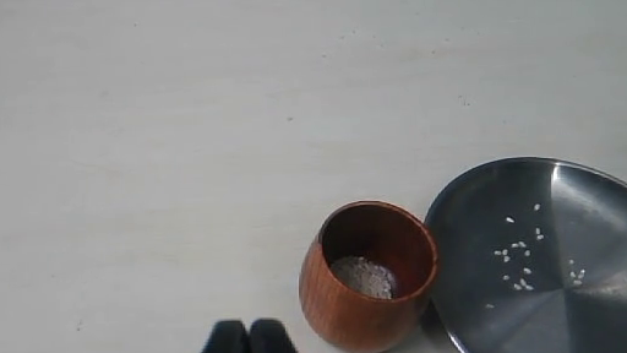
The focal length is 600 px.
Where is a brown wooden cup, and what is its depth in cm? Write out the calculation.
Location: (360, 324)
Edges: (334, 343), (402, 208)
Size in the image = √((402 - 334)² + (343 - 208)²) = 151 px
Physical size ≈ 9.0 cm
Distance = focal length × physical size / size in the image = 600 × 9.0 / 151 = 35.8 cm
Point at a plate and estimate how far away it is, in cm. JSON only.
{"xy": [532, 232], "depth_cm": 44.3}
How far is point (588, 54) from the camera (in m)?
0.570
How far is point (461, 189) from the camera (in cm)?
44.5
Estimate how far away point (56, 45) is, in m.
0.535
